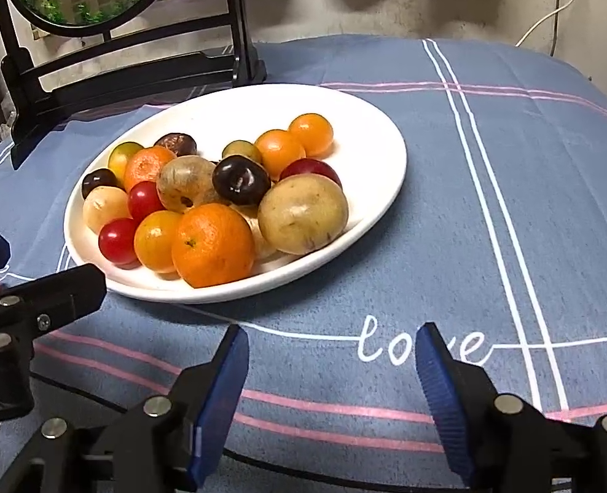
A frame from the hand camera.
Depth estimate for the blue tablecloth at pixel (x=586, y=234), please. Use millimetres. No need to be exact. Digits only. 194
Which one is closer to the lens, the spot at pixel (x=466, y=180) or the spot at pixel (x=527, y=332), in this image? spot at pixel (x=527, y=332)
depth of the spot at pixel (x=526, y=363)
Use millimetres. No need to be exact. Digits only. 153
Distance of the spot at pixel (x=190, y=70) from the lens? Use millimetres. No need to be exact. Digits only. 395
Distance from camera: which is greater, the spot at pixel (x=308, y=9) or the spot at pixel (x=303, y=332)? spot at pixel (x=308, y=9)
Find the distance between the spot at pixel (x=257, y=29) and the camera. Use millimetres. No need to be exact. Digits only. 938
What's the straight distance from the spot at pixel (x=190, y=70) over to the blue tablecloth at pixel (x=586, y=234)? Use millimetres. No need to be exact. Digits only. 424
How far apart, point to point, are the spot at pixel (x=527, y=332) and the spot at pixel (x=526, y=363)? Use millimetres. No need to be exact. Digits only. 18
